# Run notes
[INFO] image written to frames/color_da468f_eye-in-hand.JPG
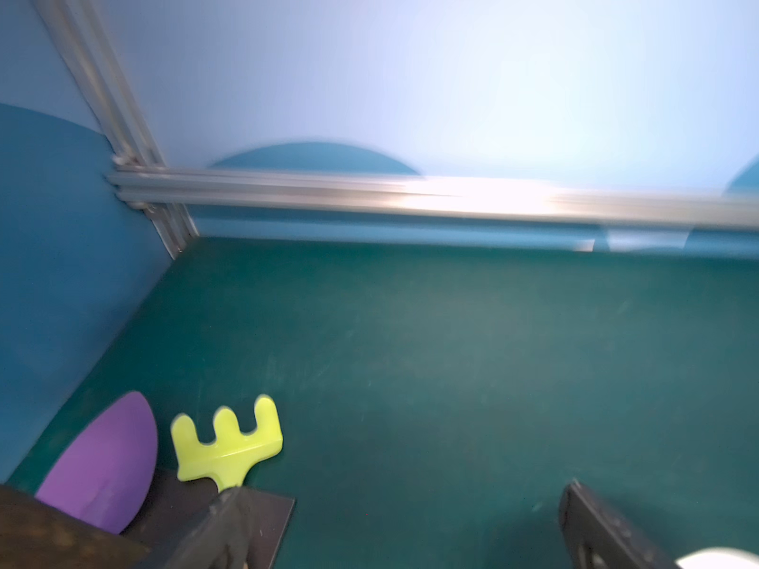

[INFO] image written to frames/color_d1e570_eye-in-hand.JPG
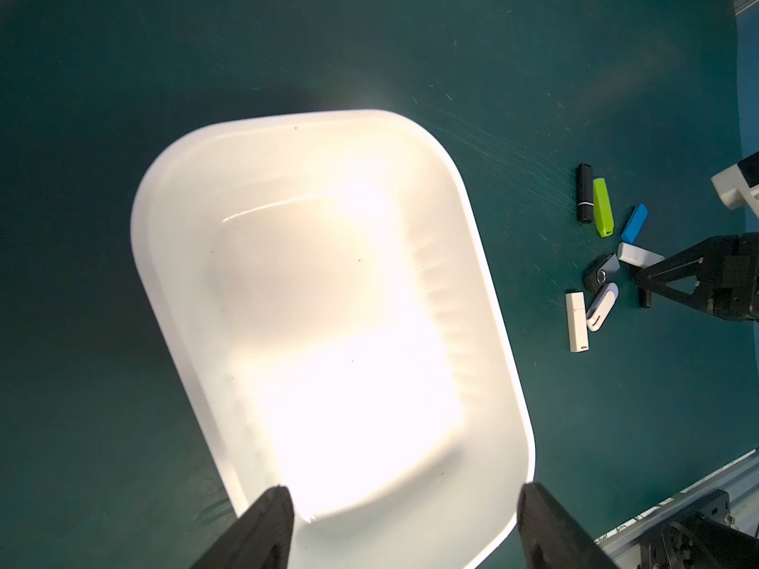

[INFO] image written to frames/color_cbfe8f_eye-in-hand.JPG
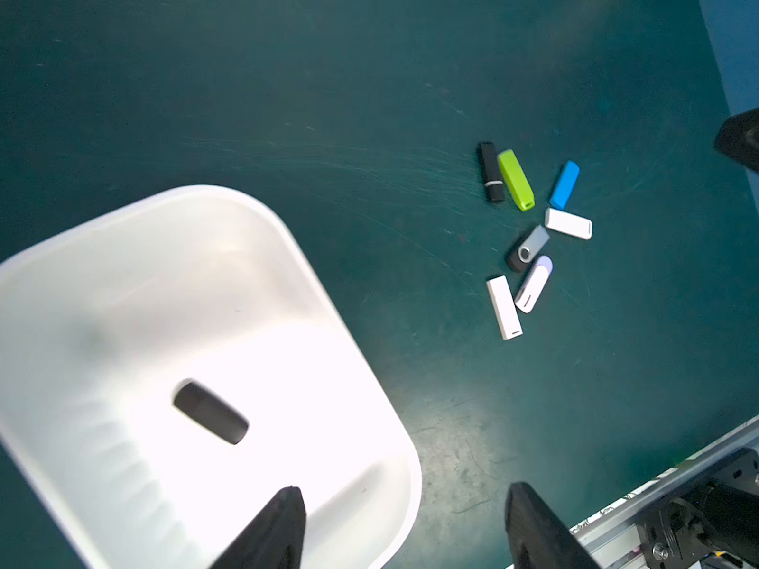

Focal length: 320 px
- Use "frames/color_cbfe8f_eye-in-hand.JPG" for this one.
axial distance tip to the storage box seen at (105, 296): 12.7 centimetres.
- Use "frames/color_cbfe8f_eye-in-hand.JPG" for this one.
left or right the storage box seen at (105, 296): Left.
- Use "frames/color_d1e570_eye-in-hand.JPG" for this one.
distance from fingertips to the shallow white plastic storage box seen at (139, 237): 12.5 centimetres.
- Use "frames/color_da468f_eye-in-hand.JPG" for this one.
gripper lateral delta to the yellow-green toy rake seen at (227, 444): Left: 13.2 centimetres.
